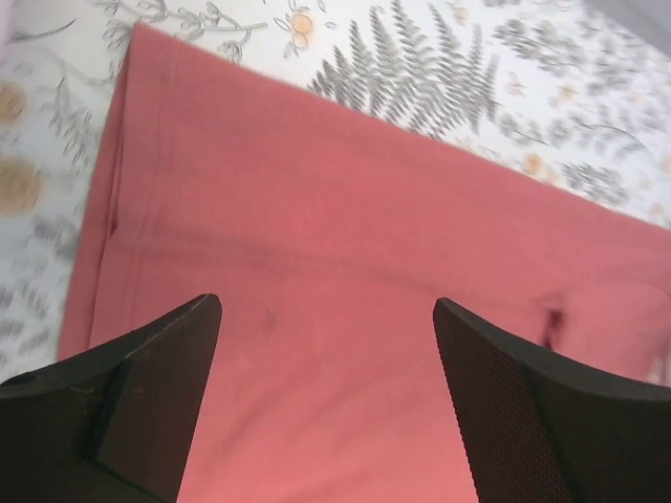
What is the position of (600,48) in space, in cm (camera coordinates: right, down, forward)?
(23.5, -17.8, 35.0)

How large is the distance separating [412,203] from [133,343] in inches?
9.35

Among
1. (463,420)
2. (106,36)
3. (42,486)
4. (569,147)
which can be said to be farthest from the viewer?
(569,147)

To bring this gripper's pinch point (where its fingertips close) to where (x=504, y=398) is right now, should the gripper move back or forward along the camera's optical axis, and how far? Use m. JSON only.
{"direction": "back", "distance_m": 0.061}

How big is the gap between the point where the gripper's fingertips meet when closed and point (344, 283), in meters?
0.140

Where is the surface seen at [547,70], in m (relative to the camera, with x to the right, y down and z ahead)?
(0.179, -0.150, 0.330)

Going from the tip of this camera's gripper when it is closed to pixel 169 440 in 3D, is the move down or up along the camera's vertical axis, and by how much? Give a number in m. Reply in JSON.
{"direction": "down", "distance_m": 0.030}

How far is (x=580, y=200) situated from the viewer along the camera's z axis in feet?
1.223

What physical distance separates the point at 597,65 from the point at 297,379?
14.33 inches

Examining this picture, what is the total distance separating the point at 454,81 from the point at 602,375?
0.267m

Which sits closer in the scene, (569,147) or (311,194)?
(311,194)

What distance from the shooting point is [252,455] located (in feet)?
0.927

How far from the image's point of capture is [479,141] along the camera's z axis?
0.315 metres

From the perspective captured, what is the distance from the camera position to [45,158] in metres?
0.206

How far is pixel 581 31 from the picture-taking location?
1.108 feet

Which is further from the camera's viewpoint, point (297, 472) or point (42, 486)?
point (297, 472)

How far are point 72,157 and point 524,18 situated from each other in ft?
1.076

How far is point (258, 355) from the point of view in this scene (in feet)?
0.890

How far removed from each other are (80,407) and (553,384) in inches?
3.20

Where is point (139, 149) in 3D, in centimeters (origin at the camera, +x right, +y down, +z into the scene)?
(-10.2, -5.8, 22.3)

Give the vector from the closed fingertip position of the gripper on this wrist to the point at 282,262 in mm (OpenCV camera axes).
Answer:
(-28, -13, 118)

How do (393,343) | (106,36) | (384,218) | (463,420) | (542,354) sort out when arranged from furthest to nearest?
(393,343), (384,218), (106,36), (463,420), (542,354)

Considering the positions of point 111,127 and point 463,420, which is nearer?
point 463,420

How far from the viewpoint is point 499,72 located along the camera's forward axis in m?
0.311

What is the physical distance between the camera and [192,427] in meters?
0.124

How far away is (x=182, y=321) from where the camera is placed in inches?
4.53

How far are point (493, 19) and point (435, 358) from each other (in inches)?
10.38
